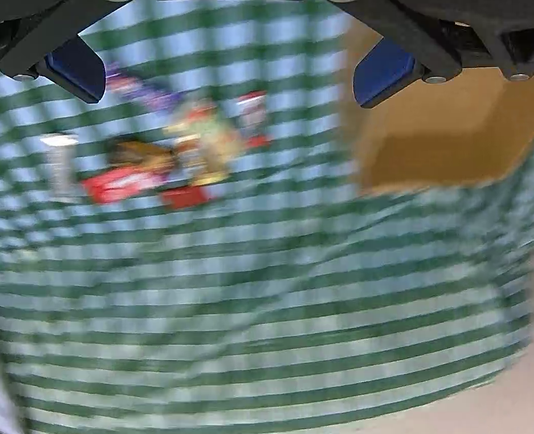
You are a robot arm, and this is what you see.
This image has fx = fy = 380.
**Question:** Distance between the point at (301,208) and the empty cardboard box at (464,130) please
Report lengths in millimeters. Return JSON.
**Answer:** {"estimate_mm": 331}

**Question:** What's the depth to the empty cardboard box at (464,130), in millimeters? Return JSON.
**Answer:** {"estimate_mm": 586}

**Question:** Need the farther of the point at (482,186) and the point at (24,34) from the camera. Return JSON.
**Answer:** {"estimate": "point at (482,186)"}

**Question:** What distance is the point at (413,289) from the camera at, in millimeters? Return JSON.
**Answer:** {"estimate_mm": 765}

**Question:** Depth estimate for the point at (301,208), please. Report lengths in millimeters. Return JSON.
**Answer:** {"estimate_mm": 707}

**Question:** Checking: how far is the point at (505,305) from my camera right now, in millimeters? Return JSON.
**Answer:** {"estimate_mm": 746}

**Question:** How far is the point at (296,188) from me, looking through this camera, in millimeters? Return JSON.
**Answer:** {"estimate_mm": 679}

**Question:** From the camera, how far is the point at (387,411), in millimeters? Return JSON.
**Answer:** {"estimate_mm": 702}

